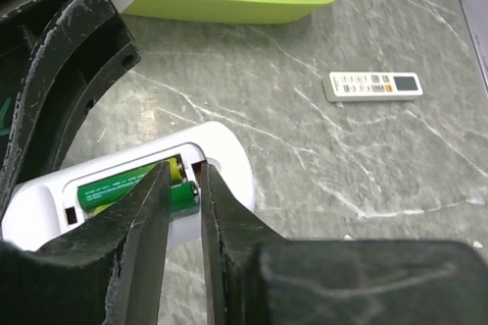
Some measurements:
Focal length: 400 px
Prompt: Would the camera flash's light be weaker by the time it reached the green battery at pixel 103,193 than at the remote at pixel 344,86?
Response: no

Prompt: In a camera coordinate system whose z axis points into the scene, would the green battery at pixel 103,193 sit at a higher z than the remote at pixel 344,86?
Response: no

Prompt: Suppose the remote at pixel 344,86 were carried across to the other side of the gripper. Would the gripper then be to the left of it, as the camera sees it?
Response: no

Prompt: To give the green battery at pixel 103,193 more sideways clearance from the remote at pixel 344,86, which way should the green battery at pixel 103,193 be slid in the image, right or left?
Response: left

